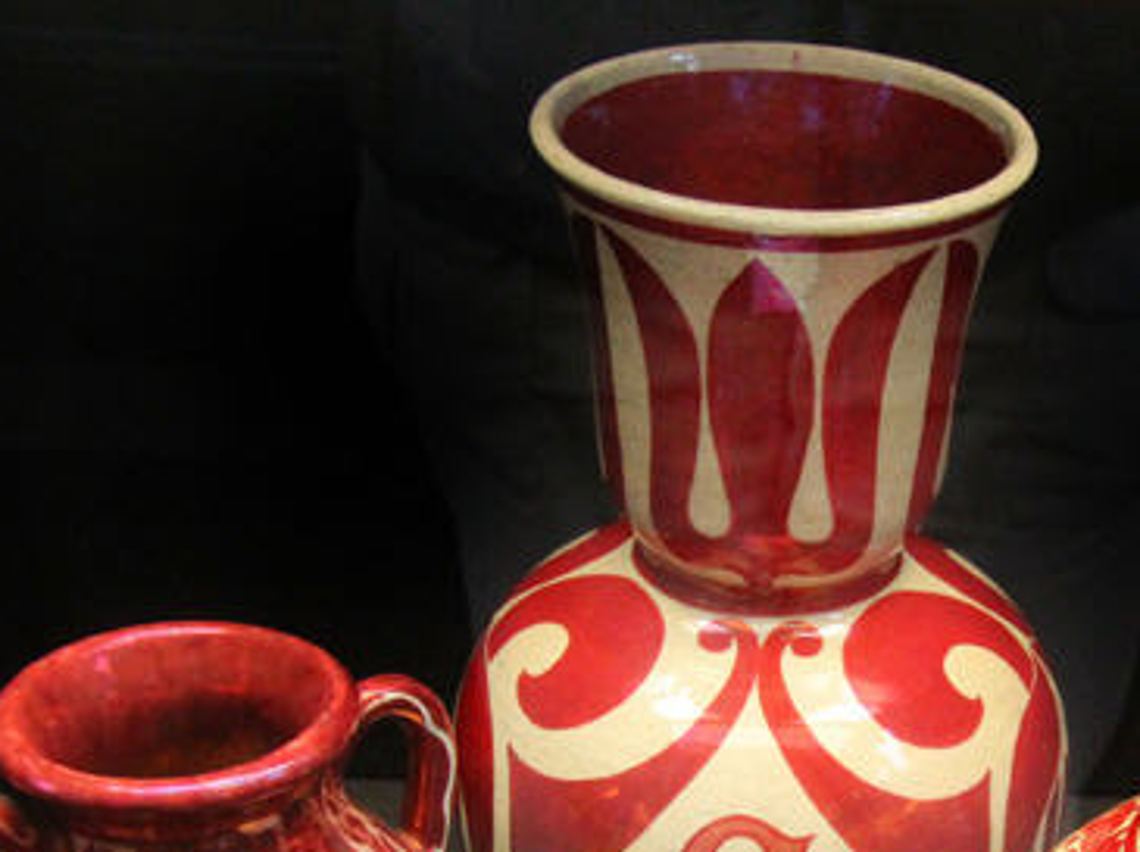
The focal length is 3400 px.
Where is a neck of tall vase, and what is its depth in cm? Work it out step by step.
Location: (776, 301)
Opposite edges: (769, 607), (782, 45)
Size in the image = √((782 − 769)² + (607 − 45)²) = 562 px
Physical size ≈ 18.5 cm
Depth = focal length × physical size ÷ size in the image = 3400 × 18.5 ÷ 562 = 111.9 cm
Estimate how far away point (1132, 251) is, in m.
1.211
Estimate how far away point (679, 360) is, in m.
1.096
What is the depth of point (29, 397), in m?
1.214
